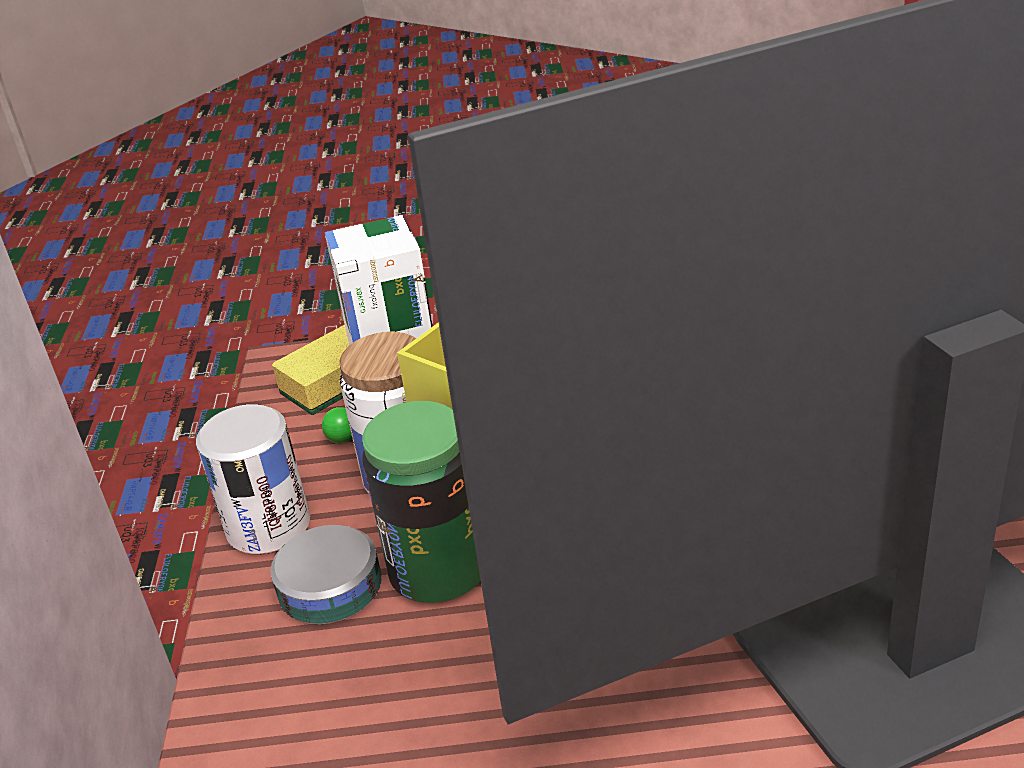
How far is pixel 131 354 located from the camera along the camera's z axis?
111.25 inches

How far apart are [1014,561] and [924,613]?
0.171 meters

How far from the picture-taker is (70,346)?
2.885 meters

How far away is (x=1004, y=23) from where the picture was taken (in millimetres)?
593

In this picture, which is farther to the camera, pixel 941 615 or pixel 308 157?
pixel 308 157

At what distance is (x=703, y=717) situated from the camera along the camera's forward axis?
0.826m

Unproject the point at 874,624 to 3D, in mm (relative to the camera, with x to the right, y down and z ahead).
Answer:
(264, 175, 865)

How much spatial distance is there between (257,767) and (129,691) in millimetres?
649

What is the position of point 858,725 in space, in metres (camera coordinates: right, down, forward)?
(0.232, 0.229, 0.795)

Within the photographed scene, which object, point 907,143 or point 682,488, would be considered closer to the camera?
point 907,143

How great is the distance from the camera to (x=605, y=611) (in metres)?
0.704

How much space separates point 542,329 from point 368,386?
41.4cm

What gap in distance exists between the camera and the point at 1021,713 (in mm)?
795

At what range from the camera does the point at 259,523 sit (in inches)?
38.78

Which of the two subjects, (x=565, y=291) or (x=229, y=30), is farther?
(x=229, y=30)

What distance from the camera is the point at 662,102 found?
0.540 meters

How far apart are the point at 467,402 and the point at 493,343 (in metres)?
0.034
